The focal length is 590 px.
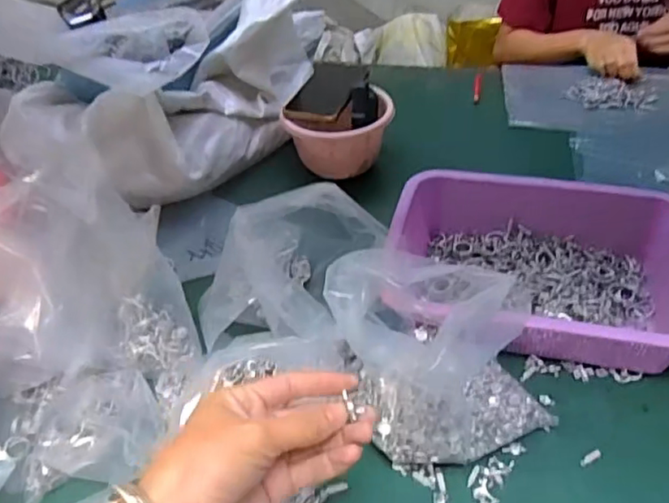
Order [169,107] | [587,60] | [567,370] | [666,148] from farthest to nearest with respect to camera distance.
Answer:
1. [587,60]
2. [666,148]
3. [169,107]
4. [567,370]

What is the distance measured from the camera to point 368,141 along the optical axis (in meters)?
0.78

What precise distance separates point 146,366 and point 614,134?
707 millimetres

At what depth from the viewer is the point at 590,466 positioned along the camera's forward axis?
0.47m

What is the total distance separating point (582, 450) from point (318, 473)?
28.5 centimetres

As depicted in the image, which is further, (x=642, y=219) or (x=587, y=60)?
(x=587, y=60)

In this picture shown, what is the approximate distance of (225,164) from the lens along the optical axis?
2.566 feet

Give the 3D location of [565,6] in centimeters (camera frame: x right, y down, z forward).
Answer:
(44.7, -47.3, 112.2)

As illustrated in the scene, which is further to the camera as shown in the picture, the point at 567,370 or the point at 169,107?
the point at 169,107

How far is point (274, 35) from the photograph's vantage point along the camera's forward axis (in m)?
0.84

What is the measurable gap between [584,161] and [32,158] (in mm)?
713

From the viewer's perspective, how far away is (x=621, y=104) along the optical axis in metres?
0.92

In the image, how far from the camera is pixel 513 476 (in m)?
0.47

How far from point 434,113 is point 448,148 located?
0.274 feet

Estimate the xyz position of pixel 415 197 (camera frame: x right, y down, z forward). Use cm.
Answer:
(9.2, -6.1, 66.1)

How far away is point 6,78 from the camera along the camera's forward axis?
3.534 ft

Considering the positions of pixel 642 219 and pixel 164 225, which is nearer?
pixel 642 219

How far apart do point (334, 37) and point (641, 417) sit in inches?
60.15

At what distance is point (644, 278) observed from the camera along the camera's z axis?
2.007 ft

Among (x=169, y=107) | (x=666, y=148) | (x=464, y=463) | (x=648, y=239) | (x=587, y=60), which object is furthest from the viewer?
(x=587, y=60)

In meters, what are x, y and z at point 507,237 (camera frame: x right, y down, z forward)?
(0.197, -0.016, 0.660)

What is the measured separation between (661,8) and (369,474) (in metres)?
1.07

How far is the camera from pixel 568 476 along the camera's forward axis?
0.47 meters
